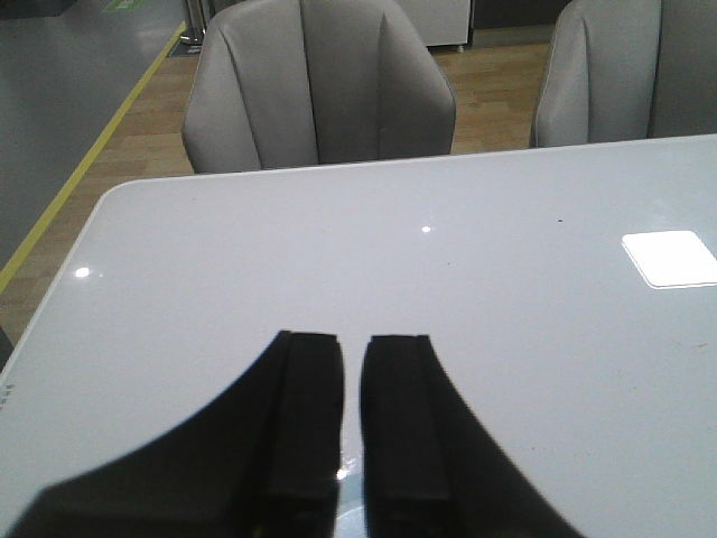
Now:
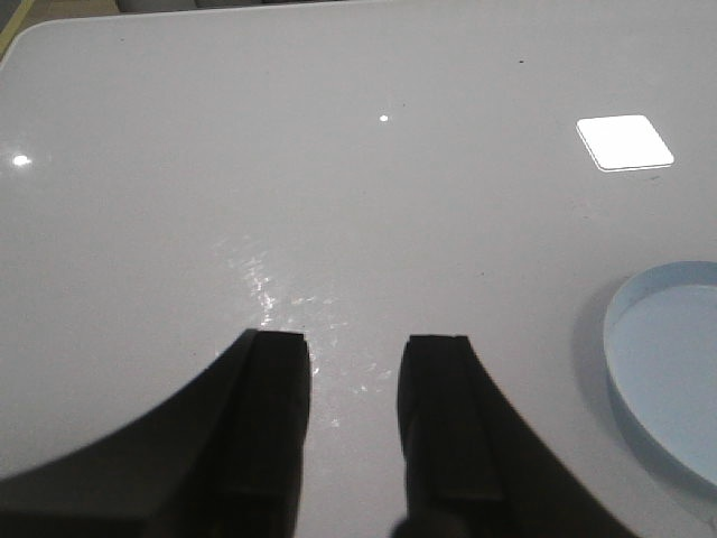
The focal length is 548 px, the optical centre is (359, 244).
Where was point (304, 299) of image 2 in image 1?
[354, 472]
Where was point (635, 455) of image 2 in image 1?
out of view
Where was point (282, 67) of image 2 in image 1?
[336, 225]
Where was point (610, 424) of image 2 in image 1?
out of view
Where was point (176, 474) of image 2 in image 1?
on the gripper
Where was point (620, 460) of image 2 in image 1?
out of view
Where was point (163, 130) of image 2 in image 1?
[226, 287]
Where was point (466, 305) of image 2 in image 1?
hidden
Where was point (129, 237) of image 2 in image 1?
[191, 398]
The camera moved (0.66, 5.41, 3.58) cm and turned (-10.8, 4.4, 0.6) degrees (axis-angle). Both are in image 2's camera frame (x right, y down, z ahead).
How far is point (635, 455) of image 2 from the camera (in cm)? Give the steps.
Match in image 1: out of view, so can't triangulate
Depth by eye ≈ 35.8 cm
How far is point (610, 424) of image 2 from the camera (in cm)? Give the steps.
Match in image 1: out of view, so can't triangulate
Depth by eye ≈ 37.2 cm
